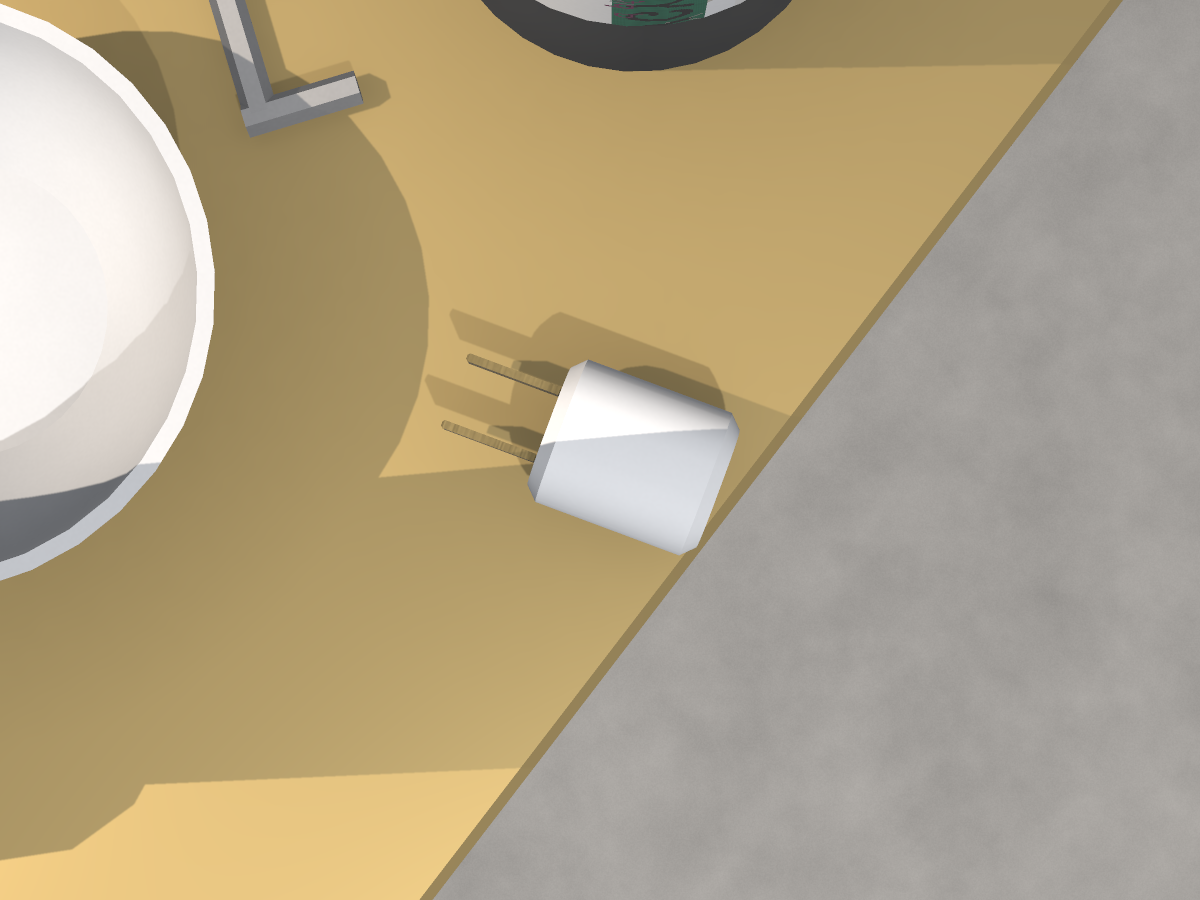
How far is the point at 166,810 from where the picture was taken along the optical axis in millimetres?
453

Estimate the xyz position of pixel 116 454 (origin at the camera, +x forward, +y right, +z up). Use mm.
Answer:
(437, -85, -1)

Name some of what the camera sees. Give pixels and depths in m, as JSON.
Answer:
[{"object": "plug", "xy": [624, 454], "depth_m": 0.434}]

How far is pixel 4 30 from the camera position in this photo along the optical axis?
16.76 inches

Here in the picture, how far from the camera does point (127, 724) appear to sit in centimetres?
45.3

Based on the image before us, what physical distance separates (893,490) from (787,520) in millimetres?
55

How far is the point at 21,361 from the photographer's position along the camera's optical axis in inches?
17.79

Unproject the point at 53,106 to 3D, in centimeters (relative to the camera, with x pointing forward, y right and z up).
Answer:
(44.2, -9.7, 6.1)

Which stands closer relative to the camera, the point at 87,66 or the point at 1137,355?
the point at 87,66

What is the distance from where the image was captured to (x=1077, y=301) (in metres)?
1.245

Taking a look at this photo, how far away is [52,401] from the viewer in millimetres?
452

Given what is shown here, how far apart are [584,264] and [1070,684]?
2.721 feet

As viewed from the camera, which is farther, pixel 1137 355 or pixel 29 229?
pixel 1137 355

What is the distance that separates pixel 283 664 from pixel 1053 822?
2.766 feet

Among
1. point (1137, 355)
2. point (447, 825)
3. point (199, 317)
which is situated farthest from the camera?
point (1137, 355)

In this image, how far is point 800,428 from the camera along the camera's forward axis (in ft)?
4.075

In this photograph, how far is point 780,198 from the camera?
1.501ft

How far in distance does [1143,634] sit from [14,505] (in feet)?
2.902
